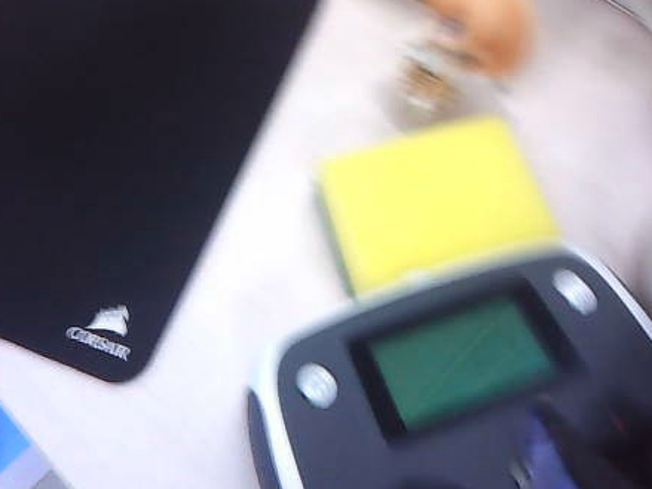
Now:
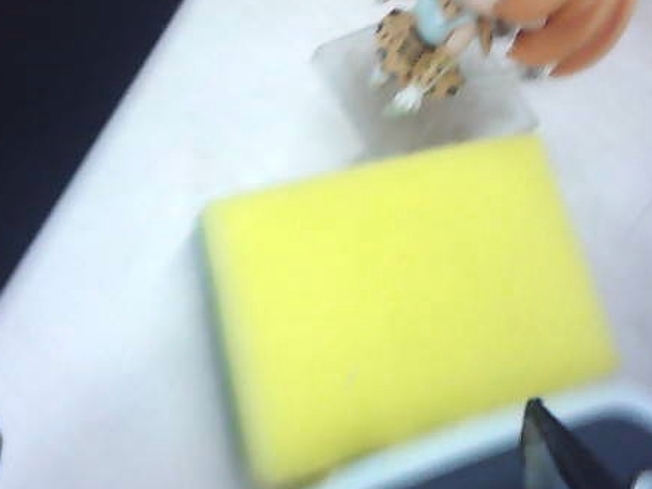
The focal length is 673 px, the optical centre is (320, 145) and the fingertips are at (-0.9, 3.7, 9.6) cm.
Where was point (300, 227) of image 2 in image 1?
[367, 168]
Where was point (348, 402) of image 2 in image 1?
[403, 250]
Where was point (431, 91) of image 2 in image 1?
[436, 98]
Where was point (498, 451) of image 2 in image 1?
[485, 265]
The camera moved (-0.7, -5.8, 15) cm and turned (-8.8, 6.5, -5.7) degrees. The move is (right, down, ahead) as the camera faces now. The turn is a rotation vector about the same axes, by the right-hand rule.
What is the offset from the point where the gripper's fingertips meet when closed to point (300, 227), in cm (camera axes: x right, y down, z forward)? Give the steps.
Same point in image 1: (367, 168)
Lens distortion: small
With the camera's turn undone = (367, 168) rotated by (8.8, -6.5, 5.7) degrees = (293, 65)
Parallax in y = 65 - 227 = -162 px
Pixels from centre = 65 - 145 = -80 px
Depth = (focal length × move down - pixels from centre × move ahead) / parallax = (673 × (-5.8) - (-80) × 15) / (-162) = (-3903.4 - (-1200)) / (-162) = -2703.4 / (-162) = 16.7 cm
Right of the camera = (x - centre x) × depth / focal length = (300 - 320) × 16.7 / 673 = -0.5 cm
Down from the camera = (y - centre y) × depth / focal length = (227 - 145) × 16.7 / 673 = 2.0 cm
Offset = (right, down, depth) - fingertips = (-0.5, 2.0, 16.7) - (-0.9, 3.7, 9.6) = (0.4, -1.7, 7.1) cm
Between the fingers? no
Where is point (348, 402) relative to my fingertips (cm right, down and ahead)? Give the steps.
Same point in image 1: (403, 250)
Lens distortion: small
With the camera's turn undone = (403, 250) rotated by (8.8, -6.5, 5.7) degrees = (320, 149)
Parallax in y = 149 - 402 = -253 px
Pixels from centre = 149 - 145 = 4 px
Depth = (focal length × move down - pixels from centre × move ahead) / parallax = (673 × (-5.8) - 4 × 15) / (-253) = (-3903.4 - 60) / (-253) = -3963.4 / (-253) = 15.7 cm
Right of the camera = (x - centre x) × depth / focal length = (348 - 320) × 15.7 / 673 = 0.7 cm
Down from the camera = (y - centre y) × depth / focal length = (402 - 145) × 15.7 / 673 = 6.0 cm
Offset = (right, down, depth) - fingertips = (0.7, 6.0, 15.7) - (-0.9, 3.7, 9.6) = (1.6, 2.3, 6.1) cm
Between the fingers? no
